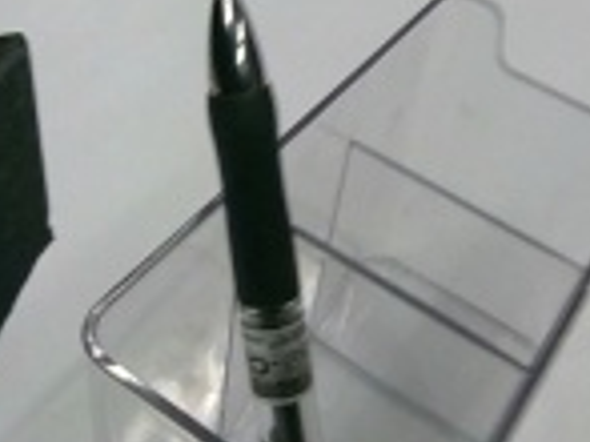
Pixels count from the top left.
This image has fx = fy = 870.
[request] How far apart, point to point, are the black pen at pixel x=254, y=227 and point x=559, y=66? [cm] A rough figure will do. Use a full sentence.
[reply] The actual distance between the black pen at pixel x=254, y=227 and point x=559, y=66 is close to 25 centimeters.
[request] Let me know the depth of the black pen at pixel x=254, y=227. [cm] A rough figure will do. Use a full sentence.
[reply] The depth of the black pen at pixel x=254, y=227 is 15 centimeters.
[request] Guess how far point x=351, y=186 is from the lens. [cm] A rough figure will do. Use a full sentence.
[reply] The distance between the lens and point x=351, y=186 is 20 centimeters.
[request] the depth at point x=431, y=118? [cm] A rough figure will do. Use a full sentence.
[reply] The camera depth at point x=431, y=118 is 23 centimeters.
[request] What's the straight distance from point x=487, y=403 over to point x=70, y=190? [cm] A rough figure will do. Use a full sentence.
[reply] The estimated distance from point x=70, y=190 to point x=487, y=403 is 15 centimeters.
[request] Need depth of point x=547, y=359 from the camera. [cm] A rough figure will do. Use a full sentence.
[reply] The camera sees point x=547, y=359 at a depth of 14 centimeters.
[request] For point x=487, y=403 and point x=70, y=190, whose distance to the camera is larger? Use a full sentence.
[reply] Of point x=487, y=403 and point x=70, y=190, the one with the larger depth is point x=70, y=190.
